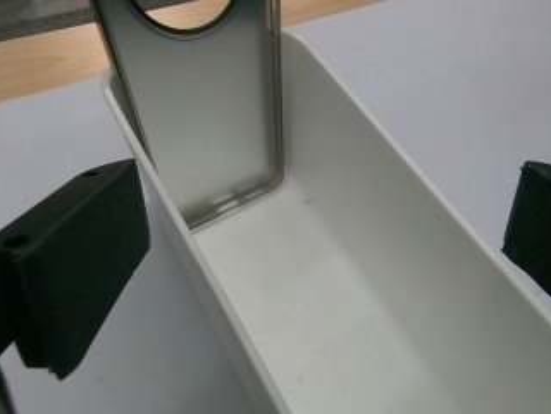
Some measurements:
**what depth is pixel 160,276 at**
Seen from the camera, pixel 160,276 lies at a depth of 21.4 cm.

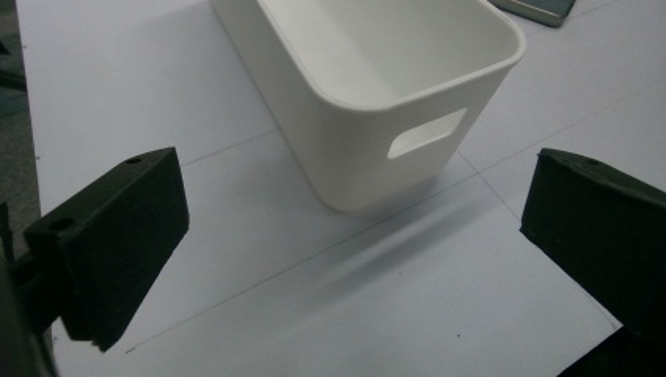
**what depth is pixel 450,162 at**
Seen from the camera, pixel 450,162 lies at a depth of 22.4 cm.

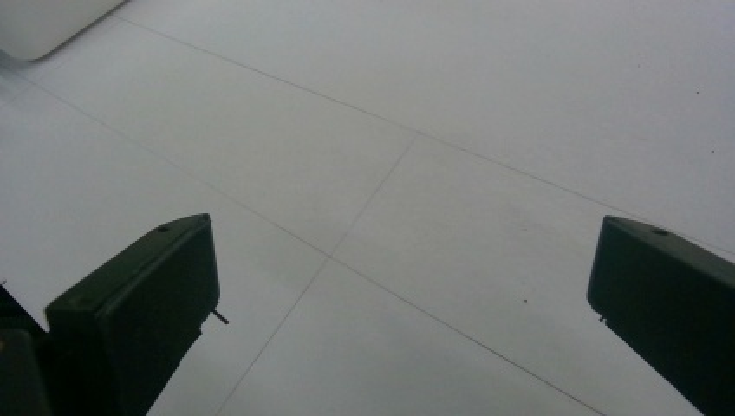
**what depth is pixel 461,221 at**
Seen from the camera, pixel 461,221 lies at a depth of 19.5 cm.

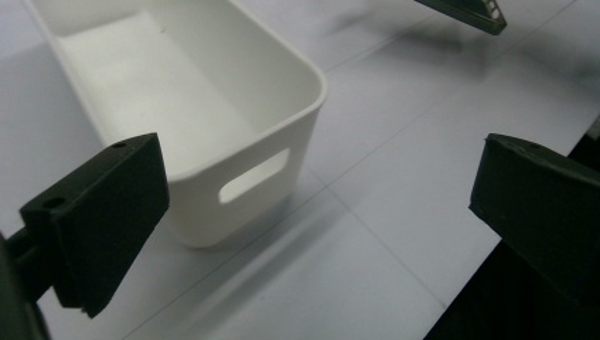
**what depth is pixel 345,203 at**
Seen from the camera, pixel 345,203 lies at a depth of 21.9 cm.

